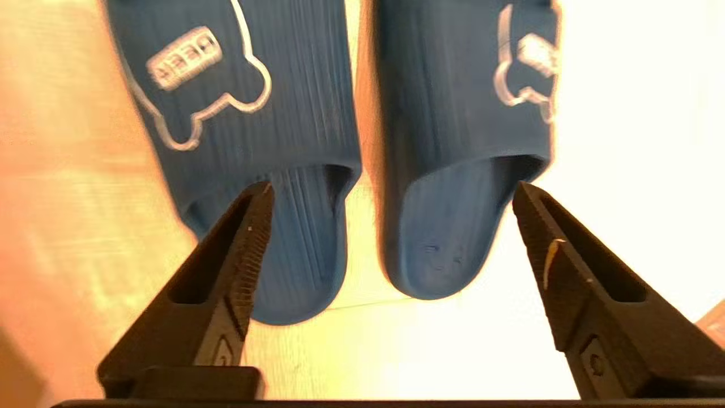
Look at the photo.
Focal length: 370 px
Q1. What's the z-distance of the point at (x=325, y=230) from the camera?
[A] 542 mm
[B] 1088 mm
[C] 270 mm
[D] 135 mm
A1. C

Q2. What is the distance between the camera and the point at (x=369, y=168)?
[A] 579 mm
[B] 274 mm
[C] 1223 mm
A2. B

Q3. Estimate depth: the point at (x=280, y=377).
[A] 209 mm
[B] 318 mm
A3. B

Q4. the depth at the point at (x=463, y=273)?
[A] 669 mm
[B] 318 mm
A4. B

Q5. Q: distance between the point at (x=376, y=176) and the point at (x=280, y=377)?
[A] 196 mm
[B] 113 mm
A5. A

